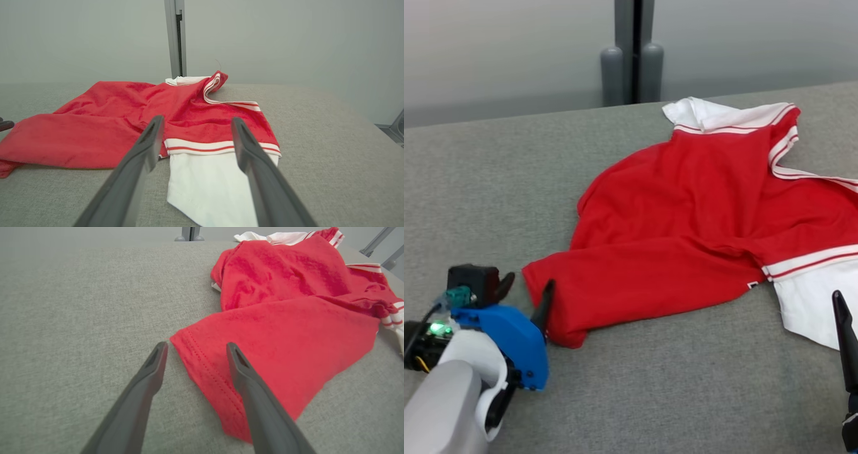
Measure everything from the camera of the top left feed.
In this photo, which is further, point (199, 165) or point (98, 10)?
point (98, 10)

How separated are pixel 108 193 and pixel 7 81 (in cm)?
121.0

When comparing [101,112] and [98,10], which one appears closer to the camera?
[101,112]

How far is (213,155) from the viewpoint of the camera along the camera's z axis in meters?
0.222

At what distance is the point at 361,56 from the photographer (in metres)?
0.607

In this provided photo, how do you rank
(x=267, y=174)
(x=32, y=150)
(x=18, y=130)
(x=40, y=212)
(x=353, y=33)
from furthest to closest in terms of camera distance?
1. (x=353, y=33)
2. (x=18, y=130)
3. (x=32, y=150)
4. (x=40, y=212)
5. (x=267, y=174)

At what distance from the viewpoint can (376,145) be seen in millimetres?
256

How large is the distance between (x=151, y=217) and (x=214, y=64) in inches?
23.73

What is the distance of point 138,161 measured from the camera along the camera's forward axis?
7.4 centimetres

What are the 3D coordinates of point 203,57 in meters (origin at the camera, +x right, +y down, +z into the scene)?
(0.005, -0.219, 0.666)

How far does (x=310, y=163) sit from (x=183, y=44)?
577 mm

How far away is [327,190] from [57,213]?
0.293 meters

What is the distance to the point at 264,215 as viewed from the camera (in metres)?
0.062

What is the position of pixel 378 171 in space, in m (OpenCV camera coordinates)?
(0.232, 0.076, 0.216)

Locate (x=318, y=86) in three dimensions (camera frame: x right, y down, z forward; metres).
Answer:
(0.475, -0.111, 0.691)

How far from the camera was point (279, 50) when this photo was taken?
24.64 inches

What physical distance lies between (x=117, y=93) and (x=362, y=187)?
379mm

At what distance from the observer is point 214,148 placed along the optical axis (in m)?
0.227

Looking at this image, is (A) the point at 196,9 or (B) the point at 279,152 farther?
(A) the point at 196,9

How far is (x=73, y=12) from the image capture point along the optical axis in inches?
23.49

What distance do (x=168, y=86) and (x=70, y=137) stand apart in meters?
0.211

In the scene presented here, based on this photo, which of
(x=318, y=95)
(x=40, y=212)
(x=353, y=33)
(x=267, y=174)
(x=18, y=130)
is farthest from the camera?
(x=353, y=33)

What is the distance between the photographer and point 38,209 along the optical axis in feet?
0.550
